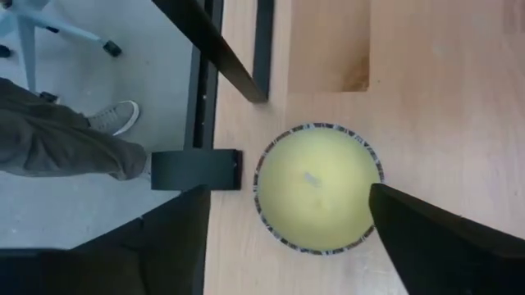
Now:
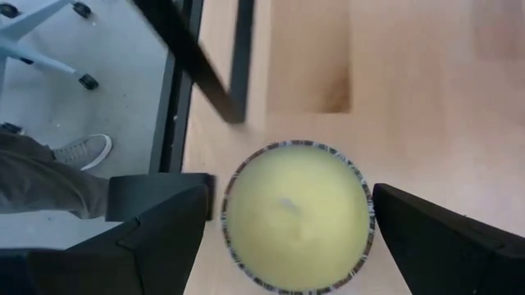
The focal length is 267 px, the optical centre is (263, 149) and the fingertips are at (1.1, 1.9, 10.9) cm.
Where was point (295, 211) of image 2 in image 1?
[317, 185]
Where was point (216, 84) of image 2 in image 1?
[241, 70]
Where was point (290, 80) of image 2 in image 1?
[311, 60]
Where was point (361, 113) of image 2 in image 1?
[379, 90]
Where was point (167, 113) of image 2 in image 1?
[197, 94]
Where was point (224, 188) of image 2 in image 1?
[254, 166]
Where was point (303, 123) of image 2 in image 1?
[323, 102]
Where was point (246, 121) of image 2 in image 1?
[269, 100]
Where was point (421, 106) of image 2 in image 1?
[439, 83]
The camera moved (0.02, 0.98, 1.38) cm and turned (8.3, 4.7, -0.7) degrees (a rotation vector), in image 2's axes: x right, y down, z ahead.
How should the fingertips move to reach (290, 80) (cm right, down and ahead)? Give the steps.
Match in image 1: (311, 60)
Lens distortion: small
Corrected for the turn = (311, 60) rotated by (-8.3, -4.7, 0.7) degrees = (288, 102)
Shift in y = 102 - 80 = 22 px
Pixels from centre = 102 - 149 = -47 px
Depth = (focal length * move down - pixels from centre * move ahead) / shift = (267 * 0.98 - (-47) * 1.38) / 22 = (261.66 - (-64.86)) / 22 = 326.52 / 22 = 14.8 cm
Right of the camera = (x - centre x) * depth / focal length = (290 - 263) * 14.8 / 267 = 1.5 cm
Down from the camera = (y - centre y) * depth / focal length = (80 - 149) * 14.8 / 267 = -3.8 cm
From the fingertips = (right, down, depth) - fingertips = (1.5, -3.8, 14.8) - (1.1, 1.9, 10.9) = (0.4, -5.7, 3.9) cm
If I closed now, would that point be between the fingertips? no
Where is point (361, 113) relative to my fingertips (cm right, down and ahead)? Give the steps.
Match in image 1: (379, 90)
Lens distortion: small
Corrected for the turn = (379, 90) rotated by (-8.3, -4.7, 0.7) degrees = (352, 132)
Shift in y = 132 - 113 = 19 px
Pixels from centre = 132 - 149 = -17 px
Depth = (focal length * move down - pixels from centre * move ahead) / shift = (267 * 0.98 - (-17) * 1.38) / 19 = (261.66 - (-23.46)) / 19 = 285.12 / 19 = 15.0 cm
Right of the camera = (x - centre x) * depth / focal length = (361 - 263) * 15.0 / 267 = 5.5 cm
Down from the camera = (y - centre y) * depth / focal length = (113 - 149) * 15.0 / 267 = -2.0 cm
From the fingertips = (right, down, depth) - fingertips = (5.5, -2.0, 15.0) - (1.1, 1.9, 10.9) = (4.4, -3.9, 4.1) cm
If I closed now, would that point be between the fingertips? no
